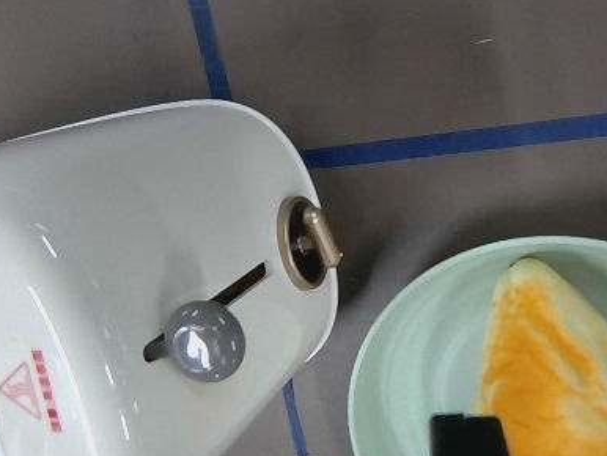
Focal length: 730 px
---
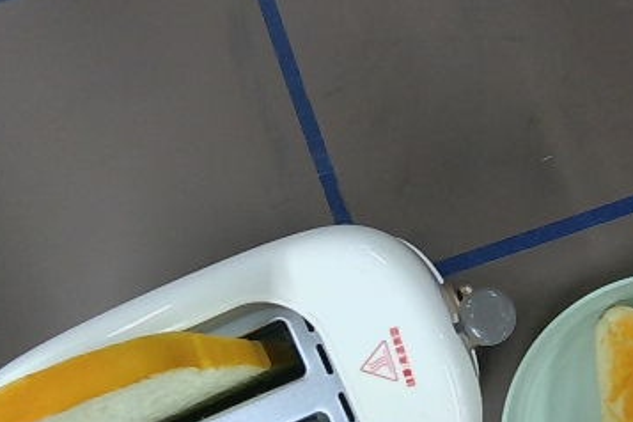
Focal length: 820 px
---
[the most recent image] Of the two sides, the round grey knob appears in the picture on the right.
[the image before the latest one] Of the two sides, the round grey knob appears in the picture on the left.
